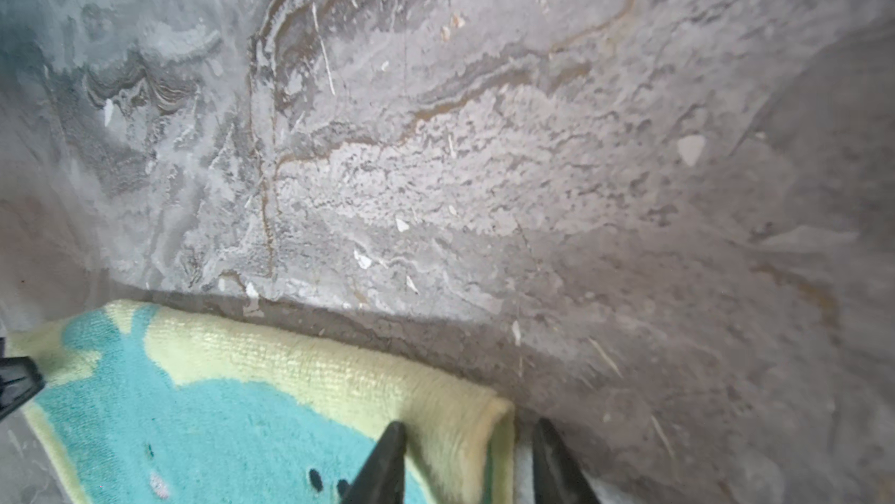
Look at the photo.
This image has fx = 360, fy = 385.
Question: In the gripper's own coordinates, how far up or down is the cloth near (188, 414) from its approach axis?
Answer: You'd move 4.7 cm down.

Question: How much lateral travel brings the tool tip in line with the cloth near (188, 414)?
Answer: Around 12.0 cm to the left.

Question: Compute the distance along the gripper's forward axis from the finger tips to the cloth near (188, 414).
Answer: Estimated 4.6 cm.

